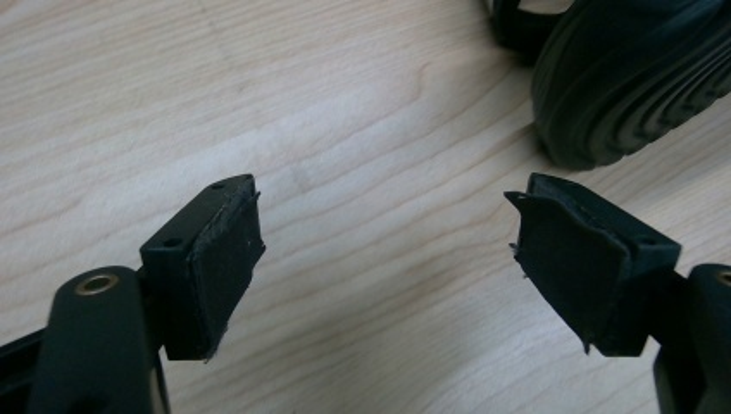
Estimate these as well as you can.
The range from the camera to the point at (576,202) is 8.3cm.
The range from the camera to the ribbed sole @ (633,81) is 9.7cm.
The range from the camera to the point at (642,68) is 9.4cm.
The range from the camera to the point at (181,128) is 13.7cm.
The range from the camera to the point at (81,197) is 12.6cm.
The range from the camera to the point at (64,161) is 12.9cm.
